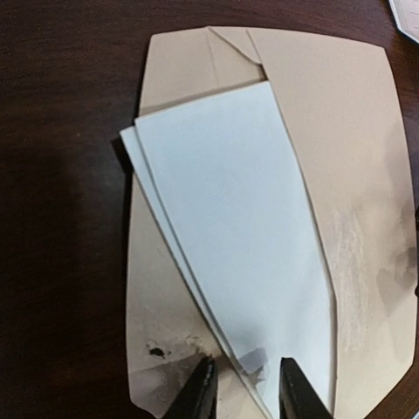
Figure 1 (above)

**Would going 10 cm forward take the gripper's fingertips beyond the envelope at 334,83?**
Yep.

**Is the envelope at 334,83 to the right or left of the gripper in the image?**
right

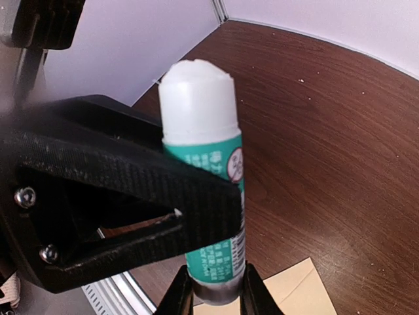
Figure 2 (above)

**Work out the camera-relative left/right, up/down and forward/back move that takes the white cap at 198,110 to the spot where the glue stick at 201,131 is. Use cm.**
0.1 right / 0.5 down / 0.1 forward

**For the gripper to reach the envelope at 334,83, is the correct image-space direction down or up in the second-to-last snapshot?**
up

